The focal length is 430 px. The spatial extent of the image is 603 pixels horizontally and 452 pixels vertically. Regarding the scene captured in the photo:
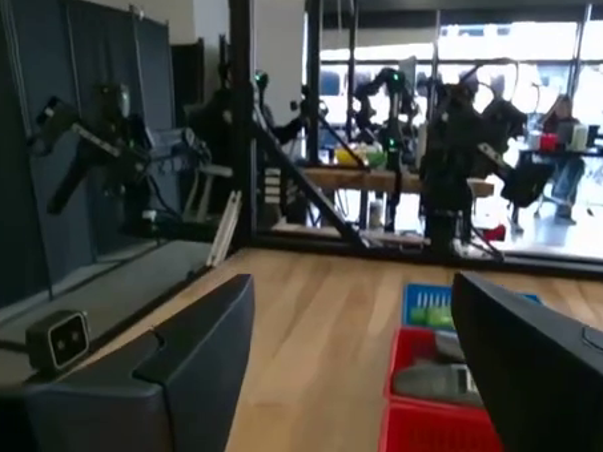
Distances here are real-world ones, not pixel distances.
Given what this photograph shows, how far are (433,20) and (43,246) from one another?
11.520 ft

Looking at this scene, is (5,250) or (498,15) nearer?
(5,250)

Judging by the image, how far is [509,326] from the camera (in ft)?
0.259

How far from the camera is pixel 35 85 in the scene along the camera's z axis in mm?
2367

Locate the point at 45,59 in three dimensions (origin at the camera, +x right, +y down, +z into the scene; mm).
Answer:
(-1401, -918, 2424)

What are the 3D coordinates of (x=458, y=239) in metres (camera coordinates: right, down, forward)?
(0.276, 0.024, 0.748)

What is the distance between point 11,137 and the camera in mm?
2301

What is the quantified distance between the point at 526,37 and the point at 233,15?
3.671 meters

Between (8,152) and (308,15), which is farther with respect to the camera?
(308,15)

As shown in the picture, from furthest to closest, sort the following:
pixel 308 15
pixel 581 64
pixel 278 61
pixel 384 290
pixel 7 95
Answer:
pixel 581 64 > pixel 278 61 > pixel 308 15 > pixel 7 95 > pixel 384 290

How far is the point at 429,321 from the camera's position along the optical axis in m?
0.459

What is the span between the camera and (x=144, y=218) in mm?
905

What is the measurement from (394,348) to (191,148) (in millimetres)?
790

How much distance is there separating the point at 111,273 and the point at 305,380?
9.833 feet

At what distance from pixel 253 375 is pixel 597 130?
3.646m

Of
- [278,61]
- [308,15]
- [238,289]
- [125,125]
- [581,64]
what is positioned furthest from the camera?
[581,64]

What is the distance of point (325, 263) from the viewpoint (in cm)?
74.8

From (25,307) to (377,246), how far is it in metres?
2.501

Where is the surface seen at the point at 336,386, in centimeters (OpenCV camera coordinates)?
(3.4, 15.5, 41.9)

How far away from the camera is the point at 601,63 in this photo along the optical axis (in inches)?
129.87

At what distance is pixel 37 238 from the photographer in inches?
100.42

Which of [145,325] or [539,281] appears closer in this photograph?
[145,325]

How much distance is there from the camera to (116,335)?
50.5cm
